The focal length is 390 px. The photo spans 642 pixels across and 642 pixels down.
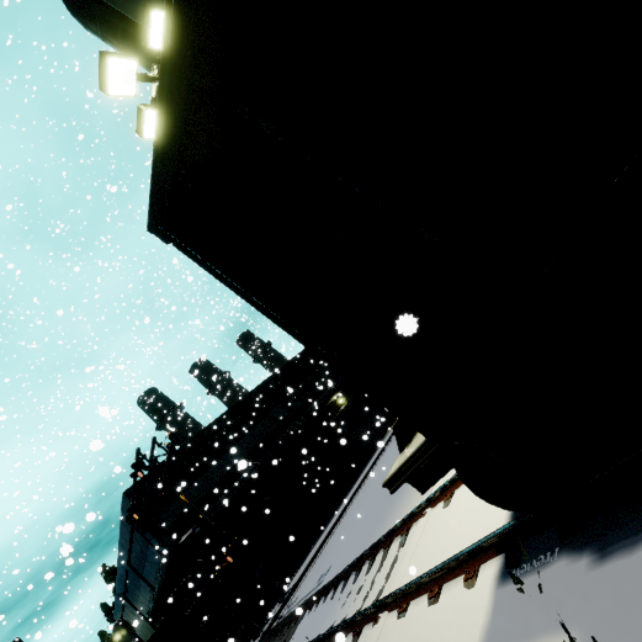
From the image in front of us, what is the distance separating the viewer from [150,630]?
118 ft

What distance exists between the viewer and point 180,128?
343 cm

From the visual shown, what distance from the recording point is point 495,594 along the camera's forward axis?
354cm

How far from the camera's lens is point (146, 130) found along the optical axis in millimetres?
9265

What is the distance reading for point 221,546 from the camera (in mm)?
23268

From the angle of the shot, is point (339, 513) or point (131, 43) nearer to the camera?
point (131, 43)

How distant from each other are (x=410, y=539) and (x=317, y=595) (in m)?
6.46

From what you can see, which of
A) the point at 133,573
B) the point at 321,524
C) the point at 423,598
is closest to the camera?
the point at 423,598

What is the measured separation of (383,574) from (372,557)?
59.6 inches

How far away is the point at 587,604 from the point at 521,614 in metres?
0.72

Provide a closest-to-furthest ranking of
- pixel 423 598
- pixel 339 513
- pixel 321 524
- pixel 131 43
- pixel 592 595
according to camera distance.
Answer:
pixel 592 595 < pixel 423 598 < pixel 131 43 < pixel 339 513 < pixel 321 524

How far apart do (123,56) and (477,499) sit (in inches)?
397

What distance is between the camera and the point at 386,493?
48.8ft

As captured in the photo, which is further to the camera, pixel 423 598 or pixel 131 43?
pixel 131 43

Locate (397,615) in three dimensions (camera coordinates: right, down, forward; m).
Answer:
(1.09, 4.16, 5.26)

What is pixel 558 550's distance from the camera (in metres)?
3.18

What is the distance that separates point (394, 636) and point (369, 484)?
1817 centimetres

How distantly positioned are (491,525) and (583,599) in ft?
6.86

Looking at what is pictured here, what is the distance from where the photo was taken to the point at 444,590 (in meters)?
4.56

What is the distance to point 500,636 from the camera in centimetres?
310

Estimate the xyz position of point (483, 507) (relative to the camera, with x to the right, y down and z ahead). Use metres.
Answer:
(2.26, 2.59, 5.19)

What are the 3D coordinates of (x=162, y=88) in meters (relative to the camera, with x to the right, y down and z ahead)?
(-1.27, -1.86, 3.37)

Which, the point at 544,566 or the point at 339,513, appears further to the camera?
the point at 339,513
